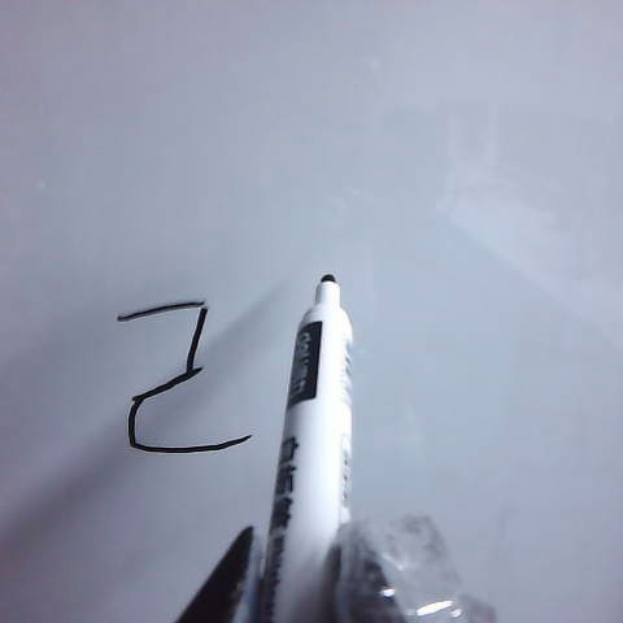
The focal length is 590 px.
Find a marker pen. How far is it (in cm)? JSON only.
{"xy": [310, 506], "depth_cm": 10.2}
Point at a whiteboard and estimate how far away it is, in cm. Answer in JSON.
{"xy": [518, 181], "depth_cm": 22.6}
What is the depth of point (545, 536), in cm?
29.9
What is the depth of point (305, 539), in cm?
9.7
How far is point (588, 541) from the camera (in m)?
0.299
